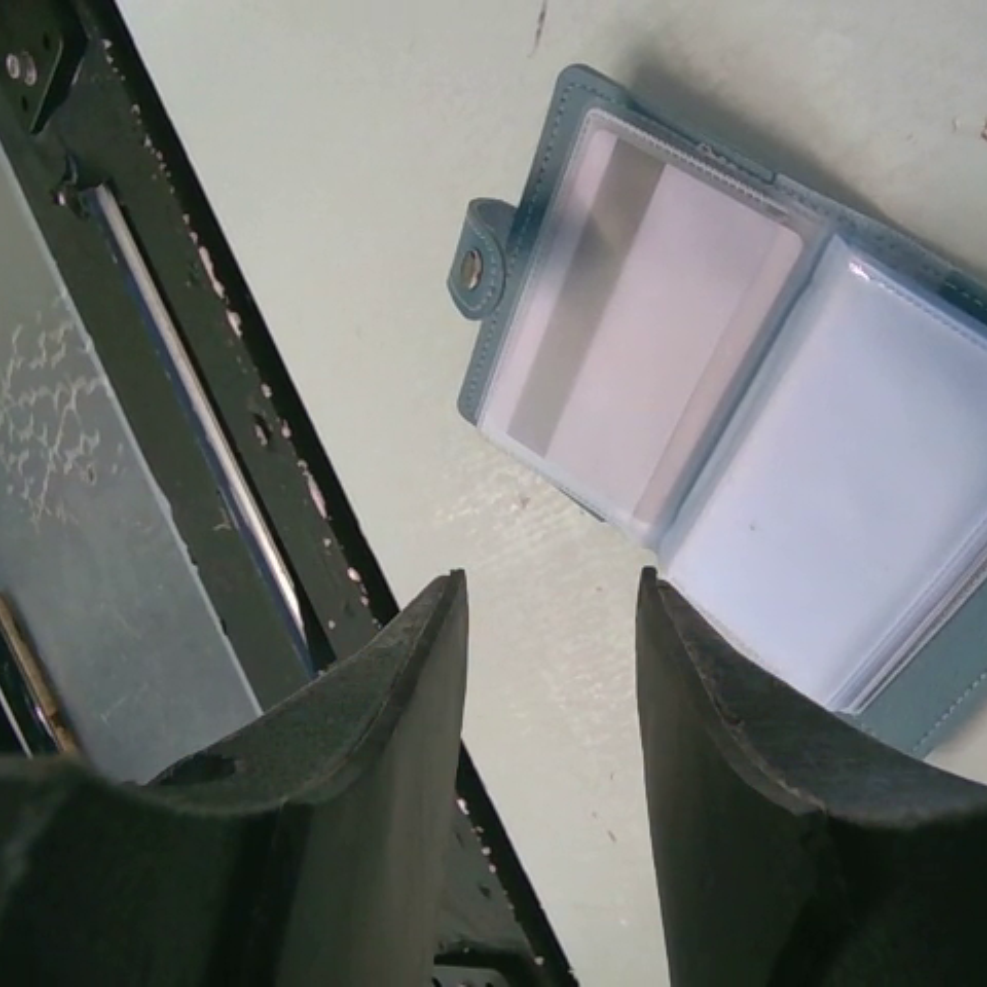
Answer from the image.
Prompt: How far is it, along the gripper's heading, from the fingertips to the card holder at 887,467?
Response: Close to 4.2 cm.

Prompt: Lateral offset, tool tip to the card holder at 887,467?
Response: About 7.2 cm right, I think.

